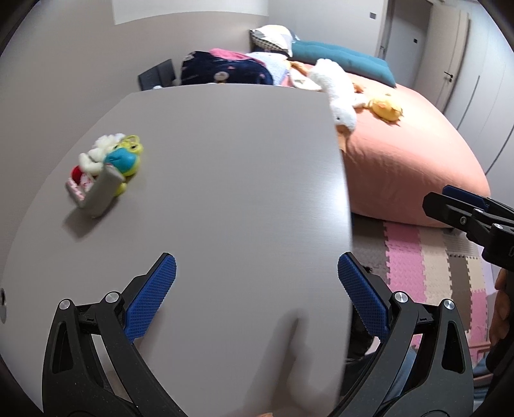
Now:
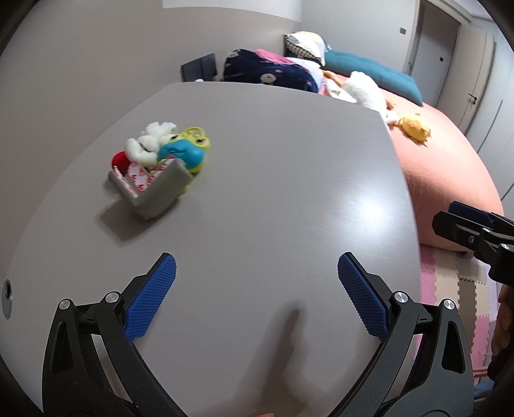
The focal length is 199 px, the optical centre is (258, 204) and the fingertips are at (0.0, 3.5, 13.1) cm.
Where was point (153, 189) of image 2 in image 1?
[92, 193]
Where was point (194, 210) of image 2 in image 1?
[132, 208]
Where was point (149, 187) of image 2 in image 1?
[89, 191]
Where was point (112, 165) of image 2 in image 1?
[71, 176]
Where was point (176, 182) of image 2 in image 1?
[109, 185]
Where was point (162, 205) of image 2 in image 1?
[102, 205]
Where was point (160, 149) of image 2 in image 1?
[105, 159]
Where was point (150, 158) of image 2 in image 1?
[97, 167]
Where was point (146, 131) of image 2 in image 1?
[96, 145]
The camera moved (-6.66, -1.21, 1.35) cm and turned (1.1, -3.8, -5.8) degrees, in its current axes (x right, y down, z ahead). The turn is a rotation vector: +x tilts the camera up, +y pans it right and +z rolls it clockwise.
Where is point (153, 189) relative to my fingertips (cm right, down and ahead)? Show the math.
In image 1: (92, 193)
Lens distortion: too large to triangulate
Depth ≈ 13.9 cm
Right of the camera ≈ -8.2 cm
Down from the camera ≈ -1.2 cm
From the fingertips = (right, down, depth) − fingertips = (-8.2, -1.2, 13.9) − (0.0, 3.5, 13.1) = (-8.2, -4.7, 0.8) cm
Is that point where the fingertips would close? no
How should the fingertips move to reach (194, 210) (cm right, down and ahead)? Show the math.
In image 1: (132, 208)
Lens distortion: too large to triangulate
Depth ≈ 16.9 cm
Right of the camera ≈ -5.6 cm
Down from the camera ≈ 0.6 cm
From the fingertips = (right, down, depth) − fingertips = (-5.6, 0.6, 16.9) − (0.0, 3.5, 13.1) = (-5.6, -2.9, 3.8) cm
Is that point where the fingertips would close? no
